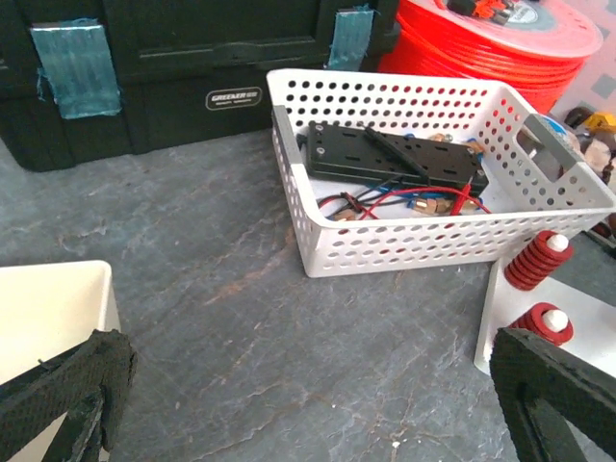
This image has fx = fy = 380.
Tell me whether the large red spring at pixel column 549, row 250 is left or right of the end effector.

Right.

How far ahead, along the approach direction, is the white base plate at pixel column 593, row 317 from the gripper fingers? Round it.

20 cm.

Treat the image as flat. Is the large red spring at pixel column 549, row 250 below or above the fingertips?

Above.

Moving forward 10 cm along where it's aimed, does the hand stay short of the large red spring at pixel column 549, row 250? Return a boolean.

True

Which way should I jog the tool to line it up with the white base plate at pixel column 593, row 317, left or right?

Right.

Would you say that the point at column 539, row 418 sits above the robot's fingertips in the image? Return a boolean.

False.

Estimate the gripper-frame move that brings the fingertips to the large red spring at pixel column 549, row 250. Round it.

19 cm to the right, 7 cm down and 20 cm forward.

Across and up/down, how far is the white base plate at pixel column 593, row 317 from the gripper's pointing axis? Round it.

25 cm to the right and 14 cm down.

